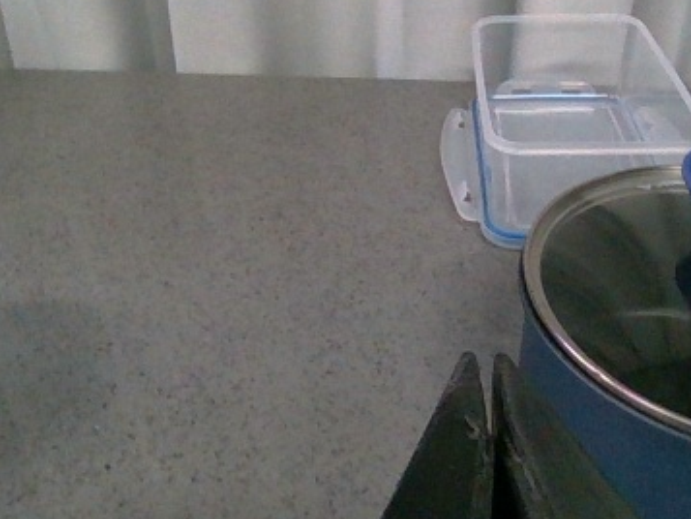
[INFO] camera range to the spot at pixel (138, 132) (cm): 59.8
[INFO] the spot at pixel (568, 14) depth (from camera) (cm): 59.2
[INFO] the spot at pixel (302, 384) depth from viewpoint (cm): 38.2
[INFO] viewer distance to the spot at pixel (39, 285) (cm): 45.4
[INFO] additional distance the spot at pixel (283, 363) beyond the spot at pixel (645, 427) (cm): 14.7
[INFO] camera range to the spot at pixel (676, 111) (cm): 47.4
